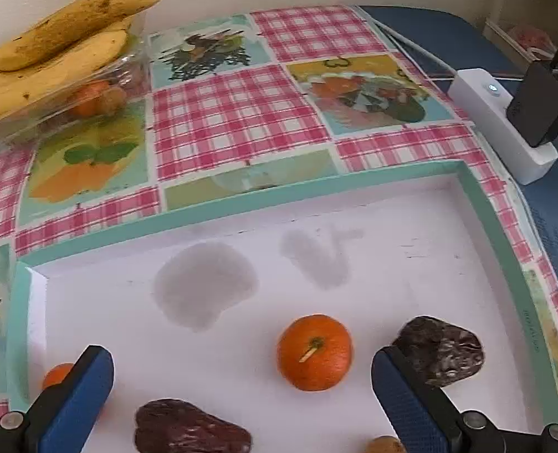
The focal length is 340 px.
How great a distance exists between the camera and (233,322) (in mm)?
164

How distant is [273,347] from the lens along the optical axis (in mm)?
158

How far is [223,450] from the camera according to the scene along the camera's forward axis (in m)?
0.12

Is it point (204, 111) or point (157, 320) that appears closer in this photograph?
point (157, 320)

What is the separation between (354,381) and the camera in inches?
5.86

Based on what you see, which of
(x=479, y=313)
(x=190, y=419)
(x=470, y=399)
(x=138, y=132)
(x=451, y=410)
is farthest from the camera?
(x=138, y=132)

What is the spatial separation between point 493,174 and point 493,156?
0.054ft

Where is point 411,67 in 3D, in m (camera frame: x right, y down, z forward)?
(0.129, -0.152, 0.282)

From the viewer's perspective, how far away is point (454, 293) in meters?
0.17

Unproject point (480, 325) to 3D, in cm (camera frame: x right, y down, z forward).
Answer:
(11.5, 5.2, 16.1)

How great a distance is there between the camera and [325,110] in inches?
9.21

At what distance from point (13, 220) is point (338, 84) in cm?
27.3

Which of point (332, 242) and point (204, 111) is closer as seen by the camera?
point (332, 242)

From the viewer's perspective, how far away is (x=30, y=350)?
14.1cm

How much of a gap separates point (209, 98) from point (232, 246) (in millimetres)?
133

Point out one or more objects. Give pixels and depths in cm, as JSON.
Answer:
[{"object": "orange tangerine", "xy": [314, 352], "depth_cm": 13.1}, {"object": "white tray", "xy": [353, 191], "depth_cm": 18.6}, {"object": "white power strip", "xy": [502, 125], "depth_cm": 21.6}, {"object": "dark brown fruit", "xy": [190, 432], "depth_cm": 11.6}]

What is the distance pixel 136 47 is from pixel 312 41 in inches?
6.74

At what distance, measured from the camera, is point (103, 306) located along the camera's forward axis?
166 mm
